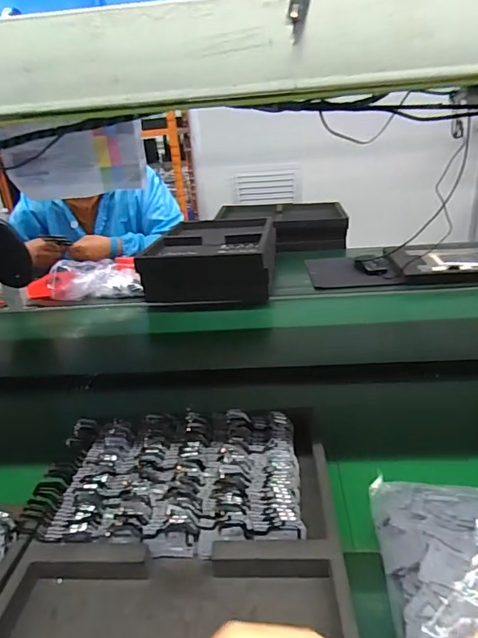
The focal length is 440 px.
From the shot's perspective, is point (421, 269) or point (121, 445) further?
point (421, 269)

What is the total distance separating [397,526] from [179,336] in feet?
2.34

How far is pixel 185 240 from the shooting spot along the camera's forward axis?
1.22 metres

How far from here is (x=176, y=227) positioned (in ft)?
4.46

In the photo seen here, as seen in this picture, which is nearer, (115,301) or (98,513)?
(98,513)

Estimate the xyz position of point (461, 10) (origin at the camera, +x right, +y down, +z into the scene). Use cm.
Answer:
(12.1, -16.8, 24.1)

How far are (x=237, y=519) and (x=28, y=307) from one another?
34.69 inches

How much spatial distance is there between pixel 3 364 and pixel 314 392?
2.582 ft

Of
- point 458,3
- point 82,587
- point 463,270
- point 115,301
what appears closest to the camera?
point 458,3

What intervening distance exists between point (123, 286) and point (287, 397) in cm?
48.3

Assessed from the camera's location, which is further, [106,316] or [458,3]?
[106,316]

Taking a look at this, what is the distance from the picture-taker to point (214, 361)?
3.413 feet

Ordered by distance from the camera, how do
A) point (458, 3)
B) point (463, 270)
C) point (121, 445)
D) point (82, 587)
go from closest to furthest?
point (458, 3) < point (82, 587) < point (121, 445) < point (463, 270)

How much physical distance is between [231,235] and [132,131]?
0.37 m

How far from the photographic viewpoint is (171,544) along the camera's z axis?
0.42 m

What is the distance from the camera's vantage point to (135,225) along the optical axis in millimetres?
1436

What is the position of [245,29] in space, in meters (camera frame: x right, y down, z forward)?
(0.003, -0.162, 0.248)

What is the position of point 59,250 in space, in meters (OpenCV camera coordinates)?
(-0.535, -0.204, 1.319)

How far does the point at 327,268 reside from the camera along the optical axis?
3.841 feet

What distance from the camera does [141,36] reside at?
24.9cm

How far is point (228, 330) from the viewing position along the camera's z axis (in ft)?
3.40

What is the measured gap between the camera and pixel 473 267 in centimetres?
104.9

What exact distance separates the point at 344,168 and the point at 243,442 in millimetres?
2332
